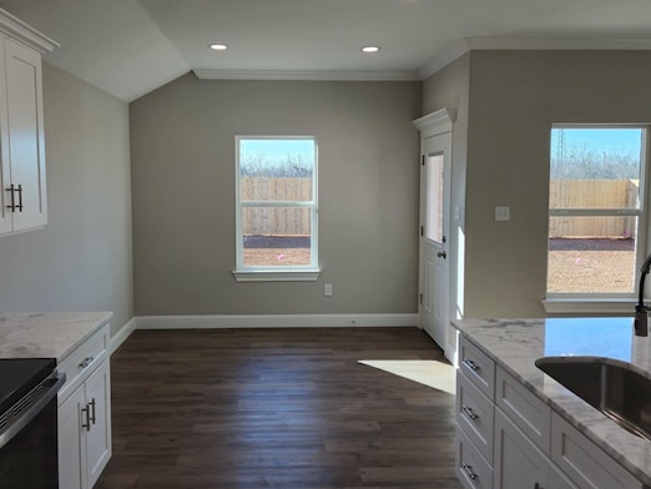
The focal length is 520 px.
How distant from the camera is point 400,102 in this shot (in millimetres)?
5353

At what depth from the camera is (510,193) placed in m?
4.15

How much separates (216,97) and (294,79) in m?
0.83

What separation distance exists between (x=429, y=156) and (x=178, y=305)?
3001mm

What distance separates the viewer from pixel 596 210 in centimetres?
433

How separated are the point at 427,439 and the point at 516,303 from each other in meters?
1.58

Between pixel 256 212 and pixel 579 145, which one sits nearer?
pixel 579 145

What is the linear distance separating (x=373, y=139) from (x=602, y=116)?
207cm

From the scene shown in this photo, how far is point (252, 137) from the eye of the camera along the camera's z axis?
5.31 m

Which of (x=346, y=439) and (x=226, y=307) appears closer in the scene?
(x=346, y=439)

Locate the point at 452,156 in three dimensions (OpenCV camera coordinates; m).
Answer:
(1.07, -0.75, 4.45)

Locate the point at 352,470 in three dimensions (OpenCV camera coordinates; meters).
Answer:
(0.14, 1.21, 2.83)

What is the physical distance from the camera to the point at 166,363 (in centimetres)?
439

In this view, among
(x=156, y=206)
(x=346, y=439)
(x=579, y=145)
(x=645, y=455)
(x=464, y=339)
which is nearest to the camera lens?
(x=645, y=455)

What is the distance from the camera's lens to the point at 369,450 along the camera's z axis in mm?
3032

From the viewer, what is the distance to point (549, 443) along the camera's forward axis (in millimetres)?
1696

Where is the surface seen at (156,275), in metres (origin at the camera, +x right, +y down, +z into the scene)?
(-1.78, 0.32, 5.36)

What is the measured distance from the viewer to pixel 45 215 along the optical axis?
8.25 ft

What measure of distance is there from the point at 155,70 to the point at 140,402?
280 cm

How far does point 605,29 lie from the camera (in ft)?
12.4

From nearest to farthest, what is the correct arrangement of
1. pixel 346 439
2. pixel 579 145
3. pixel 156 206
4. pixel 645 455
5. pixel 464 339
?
pixel 645 455, pixel 464 339, pixel 346 439, pixel 579 145, pixel 156 206

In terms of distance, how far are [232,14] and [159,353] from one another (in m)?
2.97

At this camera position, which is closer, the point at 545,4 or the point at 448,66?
the point at 545,4
